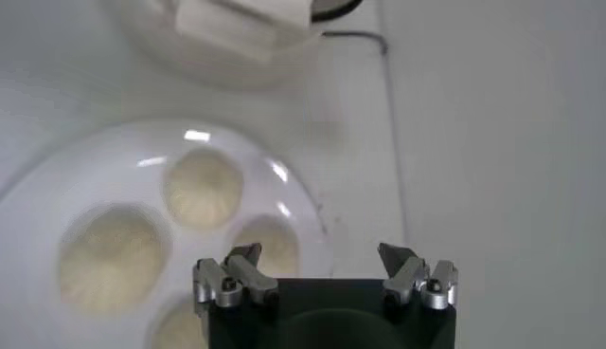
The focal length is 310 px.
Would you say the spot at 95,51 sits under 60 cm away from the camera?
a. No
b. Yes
b
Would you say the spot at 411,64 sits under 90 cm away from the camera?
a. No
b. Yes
b
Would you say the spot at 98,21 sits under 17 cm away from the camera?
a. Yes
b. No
b
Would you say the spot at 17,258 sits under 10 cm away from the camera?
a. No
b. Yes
a
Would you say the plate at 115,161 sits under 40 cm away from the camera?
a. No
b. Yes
b
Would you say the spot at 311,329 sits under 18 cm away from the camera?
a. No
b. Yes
b
